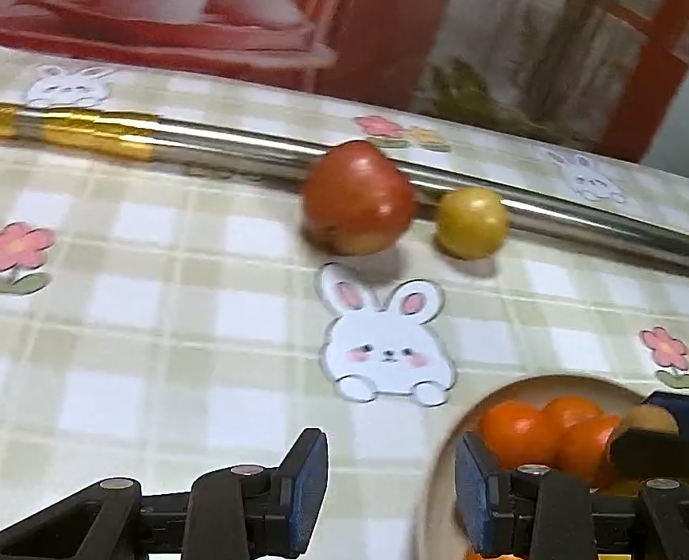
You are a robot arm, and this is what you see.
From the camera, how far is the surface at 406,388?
11.0 inches or so.
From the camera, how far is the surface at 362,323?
11.9 inches or so.
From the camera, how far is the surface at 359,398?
10.6 inches or so.
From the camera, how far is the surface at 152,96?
16.2 inches or so.
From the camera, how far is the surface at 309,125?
17.2 inches or so.
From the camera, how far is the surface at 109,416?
9.1 inches or so.
